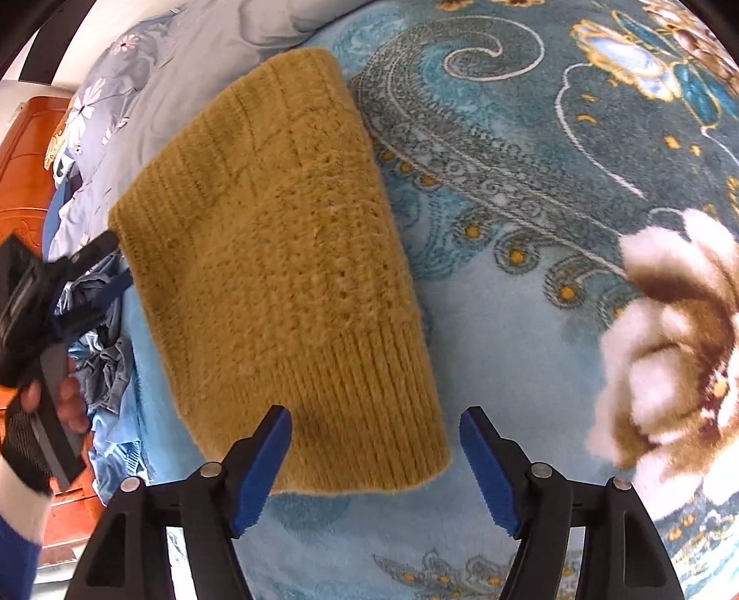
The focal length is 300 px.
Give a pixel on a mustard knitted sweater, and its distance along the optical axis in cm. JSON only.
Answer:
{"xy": [280, 279], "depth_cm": 14.0}

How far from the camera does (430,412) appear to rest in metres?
0.116

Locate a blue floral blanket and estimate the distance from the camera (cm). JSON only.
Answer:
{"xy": [539, 192], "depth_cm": 12.1}

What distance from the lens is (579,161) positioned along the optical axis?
0.362 feet

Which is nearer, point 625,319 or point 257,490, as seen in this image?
point 257,490

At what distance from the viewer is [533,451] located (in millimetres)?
113

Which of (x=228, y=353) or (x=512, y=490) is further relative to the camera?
(x=228, y=353)

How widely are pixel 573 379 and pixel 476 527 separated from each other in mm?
95

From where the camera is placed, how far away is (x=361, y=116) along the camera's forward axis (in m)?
0.175

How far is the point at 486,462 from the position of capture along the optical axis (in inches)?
3.11

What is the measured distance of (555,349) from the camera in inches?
4.49

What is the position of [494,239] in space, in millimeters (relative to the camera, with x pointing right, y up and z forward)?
(58, 29, 131)

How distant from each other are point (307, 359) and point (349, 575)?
7.18 inches

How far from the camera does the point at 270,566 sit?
19.6 cm

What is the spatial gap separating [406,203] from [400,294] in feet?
0.196

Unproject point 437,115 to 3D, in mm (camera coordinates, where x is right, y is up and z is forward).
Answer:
(39, 108, 149)

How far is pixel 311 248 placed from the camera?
0.134 metres

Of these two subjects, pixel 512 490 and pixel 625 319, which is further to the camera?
pixel 625 319

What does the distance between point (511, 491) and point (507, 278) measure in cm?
9.4
